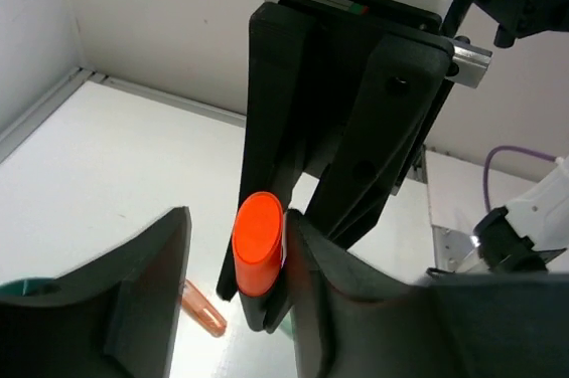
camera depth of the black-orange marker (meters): 0.122
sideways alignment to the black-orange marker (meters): right: 0.009
